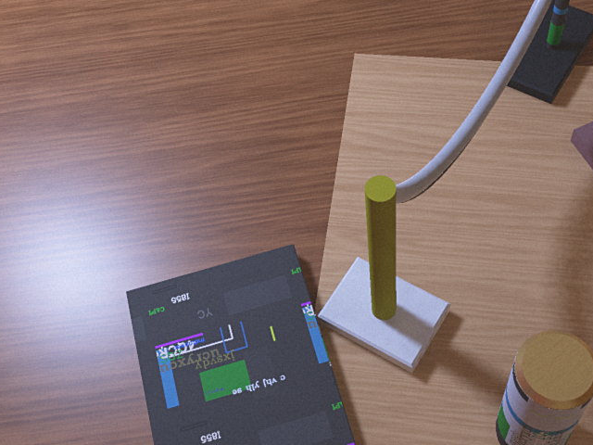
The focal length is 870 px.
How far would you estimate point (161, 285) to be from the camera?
0.733 meters

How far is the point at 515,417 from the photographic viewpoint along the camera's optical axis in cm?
58.1

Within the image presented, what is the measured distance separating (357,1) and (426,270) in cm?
32.4

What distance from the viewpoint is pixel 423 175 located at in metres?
0.622

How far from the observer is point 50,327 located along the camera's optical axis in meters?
0.744

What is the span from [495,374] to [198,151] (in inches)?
13.52

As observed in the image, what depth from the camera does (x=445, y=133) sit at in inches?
31.69

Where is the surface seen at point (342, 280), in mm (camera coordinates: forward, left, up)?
(722, -38, -48)

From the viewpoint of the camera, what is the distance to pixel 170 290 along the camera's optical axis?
730 mm

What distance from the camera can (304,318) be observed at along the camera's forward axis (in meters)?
0.704

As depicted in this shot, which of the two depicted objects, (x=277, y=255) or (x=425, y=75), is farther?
(x=425, y=75)

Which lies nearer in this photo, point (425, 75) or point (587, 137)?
point (587, 137)

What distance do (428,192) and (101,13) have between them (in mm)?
412

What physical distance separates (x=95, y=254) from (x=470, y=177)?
342mm

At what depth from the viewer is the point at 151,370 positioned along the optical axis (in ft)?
2.279

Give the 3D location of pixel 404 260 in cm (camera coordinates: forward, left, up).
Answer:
(74.1, -9.3, -3.3)
